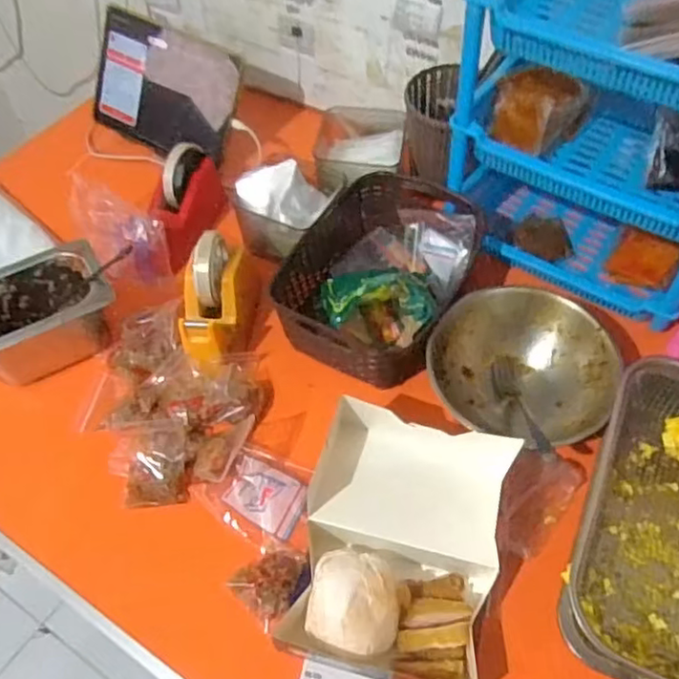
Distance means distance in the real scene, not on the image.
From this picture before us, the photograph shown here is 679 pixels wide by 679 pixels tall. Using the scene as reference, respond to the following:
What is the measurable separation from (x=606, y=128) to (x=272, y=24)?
0.519 m

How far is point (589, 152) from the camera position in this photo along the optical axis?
0.754 metres

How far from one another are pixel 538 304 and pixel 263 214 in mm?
346

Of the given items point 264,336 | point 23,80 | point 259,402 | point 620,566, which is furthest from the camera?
point 23,80

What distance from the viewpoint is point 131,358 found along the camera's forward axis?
0.746 meters

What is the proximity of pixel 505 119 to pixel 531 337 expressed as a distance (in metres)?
0.246

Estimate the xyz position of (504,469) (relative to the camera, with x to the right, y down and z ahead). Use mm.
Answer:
(151, 119, 583)

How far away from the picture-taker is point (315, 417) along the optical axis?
0.720 metres

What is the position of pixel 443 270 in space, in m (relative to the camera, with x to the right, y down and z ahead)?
(0.130, -0.085, 0.810)

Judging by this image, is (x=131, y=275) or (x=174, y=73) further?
(x=174, y=73)

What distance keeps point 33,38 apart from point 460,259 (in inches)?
56.69

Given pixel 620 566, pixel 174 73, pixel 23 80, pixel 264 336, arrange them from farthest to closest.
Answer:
1. pixel 23 80
2. pixel 174 73
3. pixel 264 336
4. pixel 620 566

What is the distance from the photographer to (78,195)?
32.69 inches

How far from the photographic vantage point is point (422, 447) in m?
0.620

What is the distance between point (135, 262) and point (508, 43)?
48.8cm

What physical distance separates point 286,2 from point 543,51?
0.480 m

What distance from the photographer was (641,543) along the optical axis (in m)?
0.606

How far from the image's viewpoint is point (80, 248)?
30.39 inches

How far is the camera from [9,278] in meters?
0.739

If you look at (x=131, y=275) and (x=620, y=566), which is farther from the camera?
(x=131, y=275)

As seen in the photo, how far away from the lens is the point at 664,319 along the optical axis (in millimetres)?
720

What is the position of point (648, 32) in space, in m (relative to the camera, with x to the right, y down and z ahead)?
(0.280, -0.277, 0.594)

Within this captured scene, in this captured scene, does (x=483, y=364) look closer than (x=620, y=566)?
No
